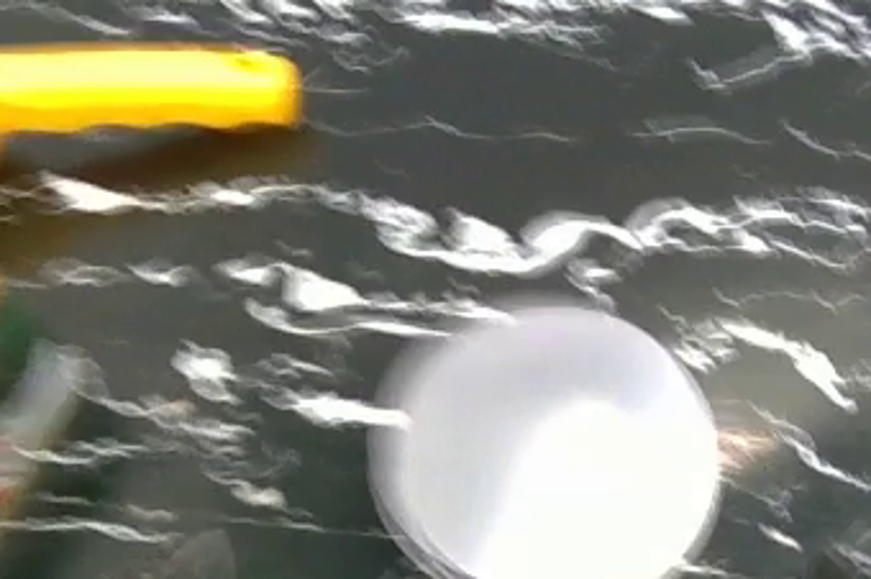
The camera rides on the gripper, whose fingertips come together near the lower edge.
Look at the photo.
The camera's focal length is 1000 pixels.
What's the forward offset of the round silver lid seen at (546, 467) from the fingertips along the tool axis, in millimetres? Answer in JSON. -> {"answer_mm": 76}
